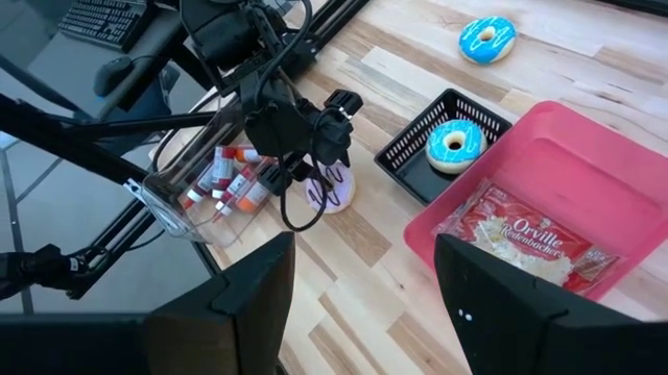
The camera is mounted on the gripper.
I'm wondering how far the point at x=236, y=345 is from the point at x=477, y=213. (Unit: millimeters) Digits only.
437
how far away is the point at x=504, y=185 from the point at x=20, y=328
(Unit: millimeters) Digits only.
494
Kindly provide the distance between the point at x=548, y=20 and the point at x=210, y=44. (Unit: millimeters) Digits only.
522
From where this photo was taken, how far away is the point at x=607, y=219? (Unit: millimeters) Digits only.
401
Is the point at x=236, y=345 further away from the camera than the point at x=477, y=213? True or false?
False.
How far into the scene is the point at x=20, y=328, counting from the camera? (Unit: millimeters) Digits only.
35
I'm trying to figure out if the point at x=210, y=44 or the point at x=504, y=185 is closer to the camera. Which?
point at x=210, y=44
